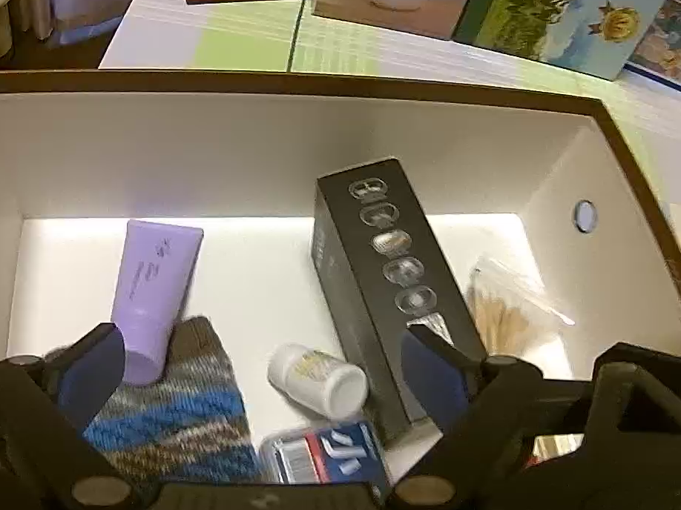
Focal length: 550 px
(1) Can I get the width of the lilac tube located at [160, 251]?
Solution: ~32 millimeters
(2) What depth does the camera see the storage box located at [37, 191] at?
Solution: ~289 millimeters
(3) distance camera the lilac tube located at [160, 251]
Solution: ~292 millimeters
